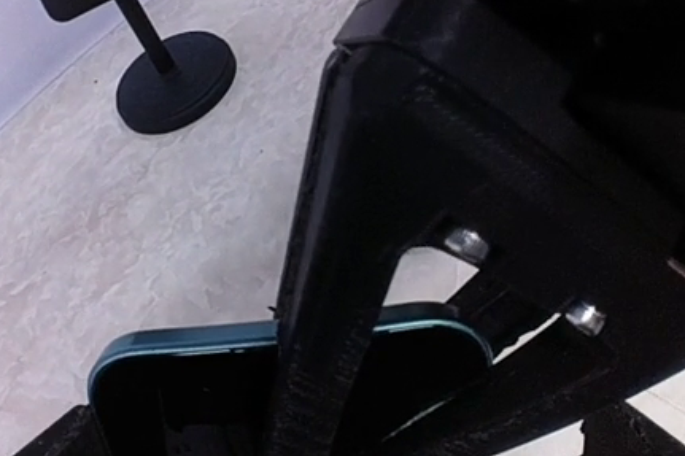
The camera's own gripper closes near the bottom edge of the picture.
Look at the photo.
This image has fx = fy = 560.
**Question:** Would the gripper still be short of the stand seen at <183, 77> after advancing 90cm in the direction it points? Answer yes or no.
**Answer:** No

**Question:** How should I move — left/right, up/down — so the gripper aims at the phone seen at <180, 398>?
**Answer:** 2.9cm to the left, 1.0cm up

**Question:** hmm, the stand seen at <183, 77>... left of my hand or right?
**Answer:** Left

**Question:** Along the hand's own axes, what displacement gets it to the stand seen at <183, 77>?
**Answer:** 12.9cm to the left, 4.9cm down, 37.7cm forward

